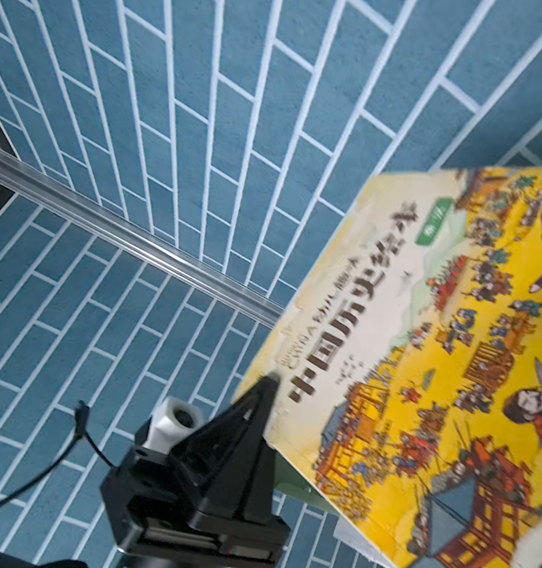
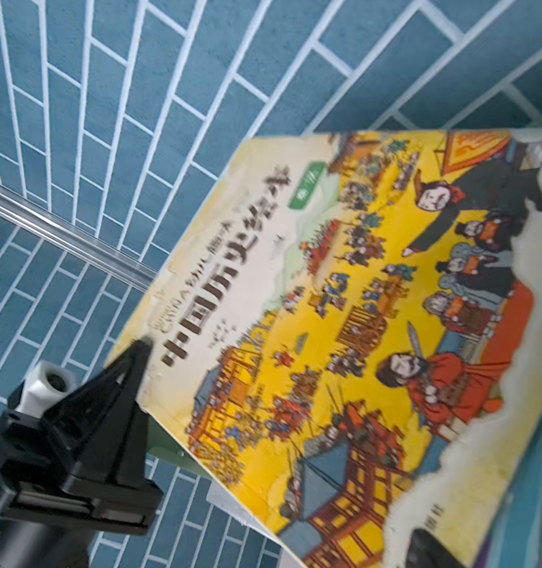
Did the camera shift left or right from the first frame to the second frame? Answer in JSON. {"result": "right"}
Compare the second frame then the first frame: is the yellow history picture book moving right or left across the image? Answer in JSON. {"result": "right"}
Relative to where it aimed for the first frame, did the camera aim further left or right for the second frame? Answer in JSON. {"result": "right"}
